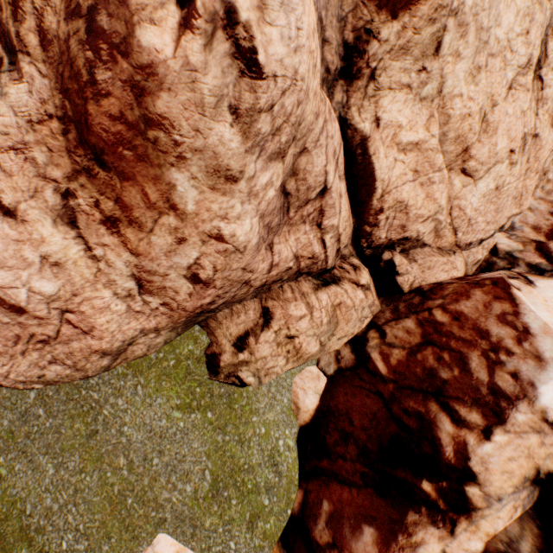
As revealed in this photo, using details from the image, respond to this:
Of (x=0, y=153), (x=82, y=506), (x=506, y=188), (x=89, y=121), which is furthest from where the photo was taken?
(x=506, y=188)

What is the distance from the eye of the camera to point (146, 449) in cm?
407

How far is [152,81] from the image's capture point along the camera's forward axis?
2.20m

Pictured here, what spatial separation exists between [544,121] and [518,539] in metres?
6.41

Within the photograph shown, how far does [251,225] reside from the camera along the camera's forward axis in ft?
10.5

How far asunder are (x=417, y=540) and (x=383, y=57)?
6.10m

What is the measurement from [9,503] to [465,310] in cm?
734

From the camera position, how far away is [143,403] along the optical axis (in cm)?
417

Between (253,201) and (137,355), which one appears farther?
(137,355)

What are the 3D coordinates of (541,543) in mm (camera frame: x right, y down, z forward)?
(3017, 3047, 3150)

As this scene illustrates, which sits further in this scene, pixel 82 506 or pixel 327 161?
pixel 82 506

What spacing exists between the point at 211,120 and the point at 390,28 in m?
2.83

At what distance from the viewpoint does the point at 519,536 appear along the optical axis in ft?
10.7

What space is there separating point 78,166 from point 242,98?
70.2 inches

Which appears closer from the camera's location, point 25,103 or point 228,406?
point 25,103

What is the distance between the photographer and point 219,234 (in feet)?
10.3

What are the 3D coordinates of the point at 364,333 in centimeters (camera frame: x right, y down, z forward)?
(158, 102, 498)

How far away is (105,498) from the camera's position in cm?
394

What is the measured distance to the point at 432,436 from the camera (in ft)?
11.4

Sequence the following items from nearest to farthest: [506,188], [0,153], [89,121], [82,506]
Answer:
[89,121], [0,153], [82,506], [506,188]

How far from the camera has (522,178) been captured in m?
5.38

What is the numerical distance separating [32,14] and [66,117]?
904 millimetres

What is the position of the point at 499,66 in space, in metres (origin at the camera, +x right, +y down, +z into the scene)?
(3.46, -3.24, 4.28)
